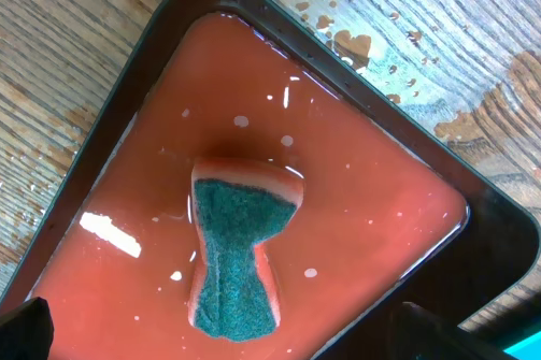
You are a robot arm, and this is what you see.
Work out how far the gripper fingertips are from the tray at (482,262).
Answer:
146 millimetres.
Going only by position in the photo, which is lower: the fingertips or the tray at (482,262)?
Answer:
The fingertips.
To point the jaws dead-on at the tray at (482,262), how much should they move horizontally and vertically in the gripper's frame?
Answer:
127 millimetres to the right, 31 millimetres down.
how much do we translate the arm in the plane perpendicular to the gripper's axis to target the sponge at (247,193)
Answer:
12 millimetres to the right, 5 millimetres up.
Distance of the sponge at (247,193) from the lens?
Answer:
153 millimetres.
